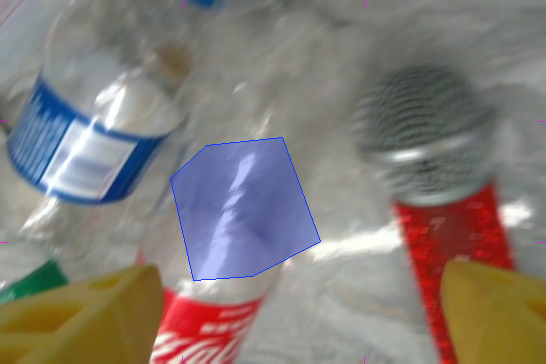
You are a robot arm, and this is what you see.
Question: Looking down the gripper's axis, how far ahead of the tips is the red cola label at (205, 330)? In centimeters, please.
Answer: approximately 3 cm

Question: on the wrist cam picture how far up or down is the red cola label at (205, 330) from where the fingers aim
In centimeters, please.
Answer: 6 cm down

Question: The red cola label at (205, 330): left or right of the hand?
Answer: left

